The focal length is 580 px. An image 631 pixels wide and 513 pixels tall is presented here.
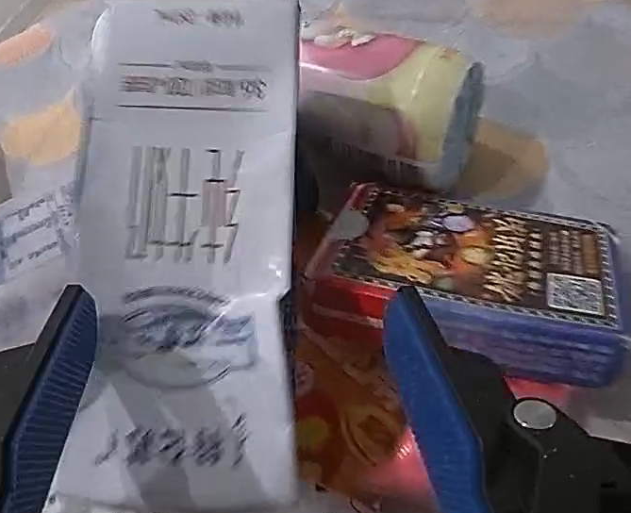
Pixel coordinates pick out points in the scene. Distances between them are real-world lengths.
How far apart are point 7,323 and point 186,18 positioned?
0.098 metres

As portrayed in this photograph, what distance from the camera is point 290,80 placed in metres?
0.141

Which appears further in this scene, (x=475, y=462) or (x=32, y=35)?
(x=32, y=35)

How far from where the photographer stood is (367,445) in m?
0.151

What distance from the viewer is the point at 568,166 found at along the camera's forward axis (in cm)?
21.6

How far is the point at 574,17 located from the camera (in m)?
0.260

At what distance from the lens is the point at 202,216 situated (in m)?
0.133

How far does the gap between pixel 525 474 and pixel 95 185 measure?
111 mm

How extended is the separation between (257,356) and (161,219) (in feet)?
0.128

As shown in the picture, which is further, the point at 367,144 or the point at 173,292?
the point at 367,144

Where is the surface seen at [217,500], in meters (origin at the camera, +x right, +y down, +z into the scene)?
(-0.019, 0.052, 0.113)

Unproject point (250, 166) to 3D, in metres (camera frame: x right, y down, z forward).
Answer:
(-0.015, -0.021, 0.136)

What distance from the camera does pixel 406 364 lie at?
10.8cm

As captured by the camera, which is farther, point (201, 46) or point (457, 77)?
point (457, 77)

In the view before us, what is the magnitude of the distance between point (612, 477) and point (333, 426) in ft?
0.301

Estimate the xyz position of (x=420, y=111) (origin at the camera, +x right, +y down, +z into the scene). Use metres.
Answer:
(0.034, -0.045, 0.178)

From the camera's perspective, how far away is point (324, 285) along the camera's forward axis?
0.518 feet

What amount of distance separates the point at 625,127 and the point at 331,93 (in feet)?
0.437

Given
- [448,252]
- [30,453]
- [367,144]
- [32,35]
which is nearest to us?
[30,453]

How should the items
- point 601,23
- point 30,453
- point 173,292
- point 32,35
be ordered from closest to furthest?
1. point 30,453
2. point 173,292
3. point 601,23
4. point 32,35

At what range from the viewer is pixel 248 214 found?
13.4 cm

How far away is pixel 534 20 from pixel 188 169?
215 mm

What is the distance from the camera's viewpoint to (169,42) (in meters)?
0.139
